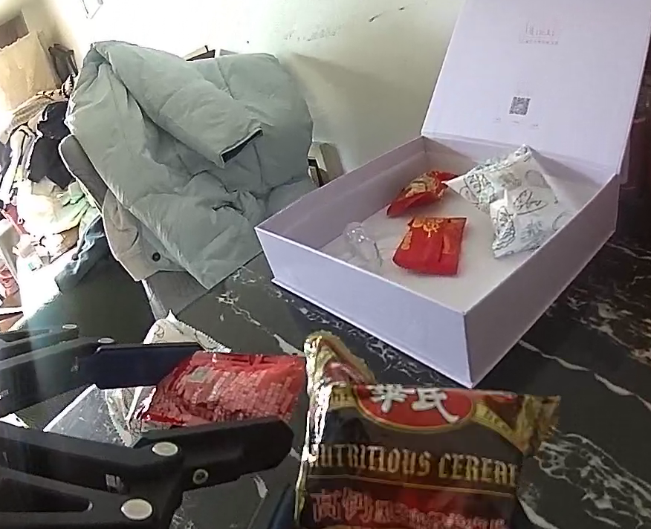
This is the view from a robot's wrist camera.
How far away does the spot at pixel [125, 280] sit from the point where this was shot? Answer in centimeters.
105.0
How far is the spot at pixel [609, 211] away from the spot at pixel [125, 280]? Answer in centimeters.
102.3
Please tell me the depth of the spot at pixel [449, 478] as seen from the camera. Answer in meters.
0.086
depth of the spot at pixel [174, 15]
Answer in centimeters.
126.0
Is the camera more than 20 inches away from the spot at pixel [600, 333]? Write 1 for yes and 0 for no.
0
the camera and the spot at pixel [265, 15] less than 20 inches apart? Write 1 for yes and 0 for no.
0
